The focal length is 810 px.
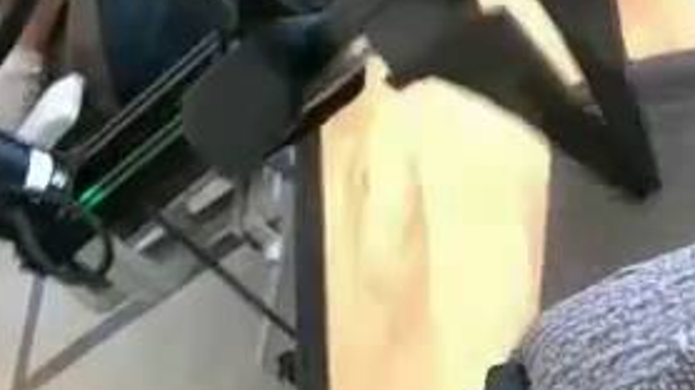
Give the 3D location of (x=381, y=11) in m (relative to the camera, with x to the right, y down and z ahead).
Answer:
(0.009, -0.044, 0.201)

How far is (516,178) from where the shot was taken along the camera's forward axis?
0.322 metres

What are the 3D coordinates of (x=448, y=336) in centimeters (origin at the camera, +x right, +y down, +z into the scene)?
(4.0, 5.5, 30.9)

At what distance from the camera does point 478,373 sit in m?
0.288

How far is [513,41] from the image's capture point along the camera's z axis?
0.201m

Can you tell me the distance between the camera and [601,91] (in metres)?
0.207

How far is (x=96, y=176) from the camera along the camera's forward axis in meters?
0.560

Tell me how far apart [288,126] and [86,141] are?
15.17 inches

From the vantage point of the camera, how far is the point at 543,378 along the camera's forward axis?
8.2 centimetres

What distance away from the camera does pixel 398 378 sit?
319 mm

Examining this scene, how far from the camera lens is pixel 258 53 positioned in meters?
0.219

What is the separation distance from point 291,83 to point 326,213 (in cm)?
19.7

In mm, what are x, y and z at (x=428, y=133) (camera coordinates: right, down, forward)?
(39, -28, 381)

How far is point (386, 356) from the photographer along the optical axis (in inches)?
12.96

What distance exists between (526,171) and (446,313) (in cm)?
6.5
